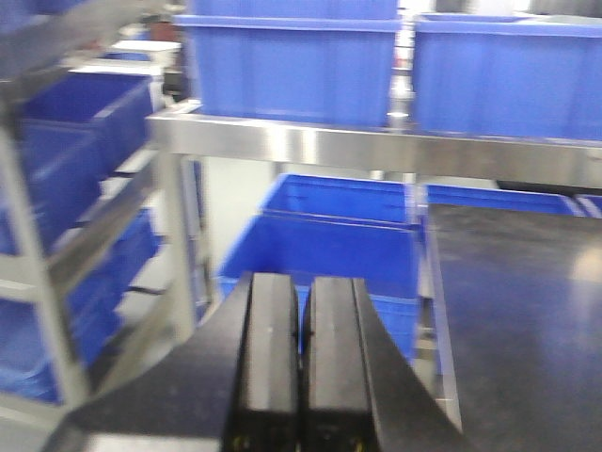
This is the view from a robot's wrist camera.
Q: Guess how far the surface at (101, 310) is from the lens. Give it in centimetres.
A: 116.8
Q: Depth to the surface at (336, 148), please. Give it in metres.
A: 0.723
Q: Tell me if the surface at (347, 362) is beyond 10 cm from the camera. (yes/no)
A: no
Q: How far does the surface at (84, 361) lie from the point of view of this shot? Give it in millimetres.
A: 1081
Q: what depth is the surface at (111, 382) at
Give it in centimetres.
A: 117.9
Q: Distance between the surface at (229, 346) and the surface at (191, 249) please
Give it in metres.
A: 0.792
